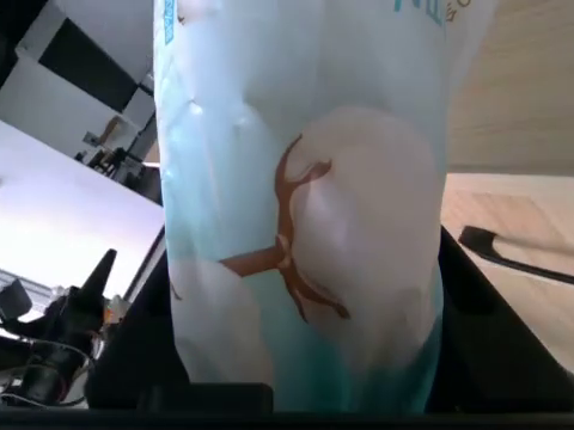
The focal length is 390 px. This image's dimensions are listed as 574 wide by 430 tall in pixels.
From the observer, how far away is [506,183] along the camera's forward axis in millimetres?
192

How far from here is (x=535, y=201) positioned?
0.203 metres

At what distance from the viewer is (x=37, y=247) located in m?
2.807

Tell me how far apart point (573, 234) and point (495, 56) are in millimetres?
107

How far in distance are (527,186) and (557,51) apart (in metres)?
0.070

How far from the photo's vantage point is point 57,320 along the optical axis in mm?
452

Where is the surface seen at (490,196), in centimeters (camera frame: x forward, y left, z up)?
(22.8, -11.7, 1.1)

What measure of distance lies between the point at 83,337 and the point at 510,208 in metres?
0.463

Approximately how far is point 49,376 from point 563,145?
1.756 feet

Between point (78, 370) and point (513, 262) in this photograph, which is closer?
point (513, 262)

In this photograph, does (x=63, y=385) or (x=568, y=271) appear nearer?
(x=568, y=271)

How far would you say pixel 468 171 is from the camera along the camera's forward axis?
204 millimetres

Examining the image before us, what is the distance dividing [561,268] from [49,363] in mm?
514

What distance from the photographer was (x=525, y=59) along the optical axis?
206 millimetres

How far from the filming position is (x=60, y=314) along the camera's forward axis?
17.92 inches

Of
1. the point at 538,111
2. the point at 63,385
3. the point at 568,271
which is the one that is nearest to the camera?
the point at 538,111

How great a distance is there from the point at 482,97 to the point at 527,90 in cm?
2.4

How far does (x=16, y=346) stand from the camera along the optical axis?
1.477ft

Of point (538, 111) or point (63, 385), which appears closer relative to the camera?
point (538, 111)

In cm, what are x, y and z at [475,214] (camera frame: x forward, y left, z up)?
(25.6, -12.2, 0.0)

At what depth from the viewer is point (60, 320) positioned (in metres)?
0.451

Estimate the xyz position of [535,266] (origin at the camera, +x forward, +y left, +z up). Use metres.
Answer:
(0.249, -0.156, -0.033)

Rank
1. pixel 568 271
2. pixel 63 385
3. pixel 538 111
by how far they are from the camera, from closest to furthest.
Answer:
pixel 538 111
pixel 568 271
pixel 63 385
